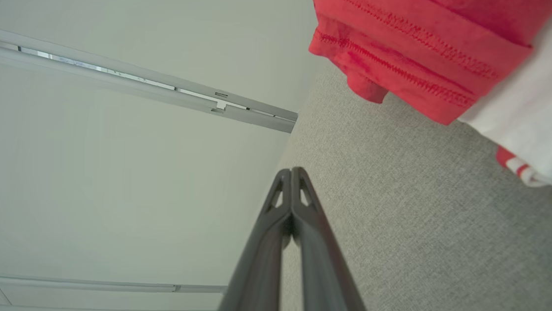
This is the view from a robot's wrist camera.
Compute the depth of point (174,215) in camera coordinates.
Options: 198.1 centimetres | 96.2 centimetres
96.2 centimetres
i need the depth for point (483,210)
Options: 13.2 centimetres | 27.0 centimetres
13.2 centimetres
Using depth, how far is point (174,215) from point (483,210)?
Options: 99.7 centimetres | 192.7 centimetres | 51.6 centimetres
99.7 centimetres
Which lies at the greater depth: point (170,292) or point (441,42)?
Options: point (170,292) | point (441,42)
point (170,292)
7 centimetres — is point (516,281) closer than that to the camera?
Options: Yes | No
No
